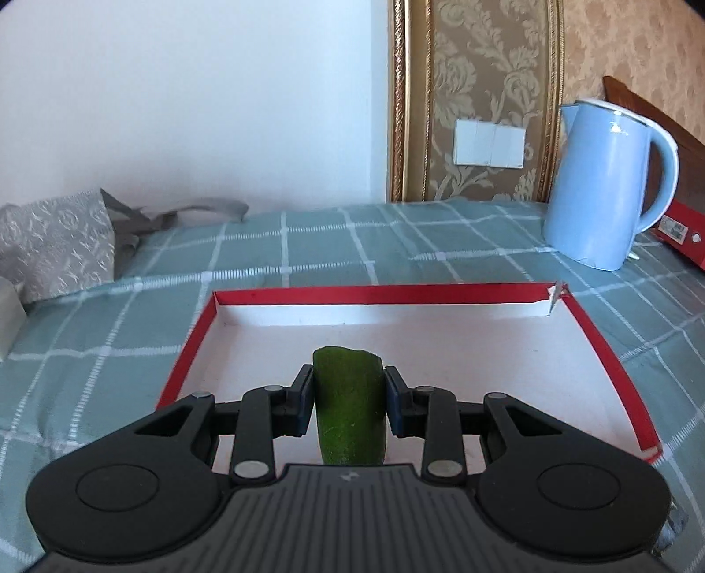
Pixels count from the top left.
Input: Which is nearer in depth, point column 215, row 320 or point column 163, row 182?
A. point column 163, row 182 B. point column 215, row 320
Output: B
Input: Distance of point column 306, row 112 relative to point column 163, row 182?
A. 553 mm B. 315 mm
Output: B
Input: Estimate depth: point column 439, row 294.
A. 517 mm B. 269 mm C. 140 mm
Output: B
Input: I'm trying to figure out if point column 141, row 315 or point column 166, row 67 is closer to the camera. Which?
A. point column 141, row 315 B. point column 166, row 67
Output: A
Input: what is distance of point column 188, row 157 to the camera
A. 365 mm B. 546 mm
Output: B
